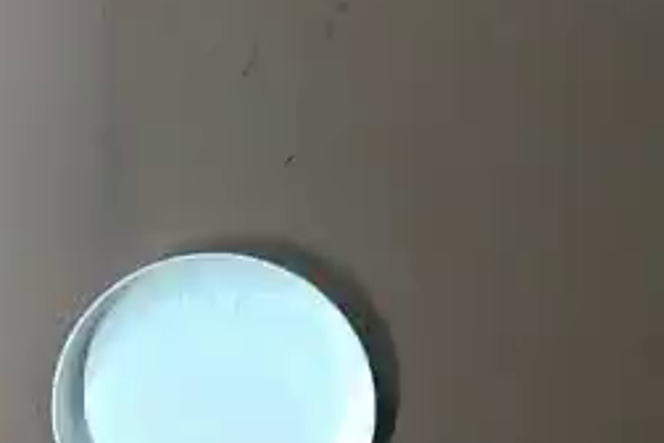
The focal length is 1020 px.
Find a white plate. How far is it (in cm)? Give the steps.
Position in the image: (212, 365)
Endpoints: (53, 412), (370, 372)
Size in the image = sqrt((370 - 53)^2 + (412 - 372)^2) = 320 px
Real size ≈ 18.3 cm
Distance = focal length * real size / size in the image = 1020 * 18.3 / 320 = 58.3 cm
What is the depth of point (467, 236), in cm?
58.0
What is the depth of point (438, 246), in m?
0.581
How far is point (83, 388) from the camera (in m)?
0.595
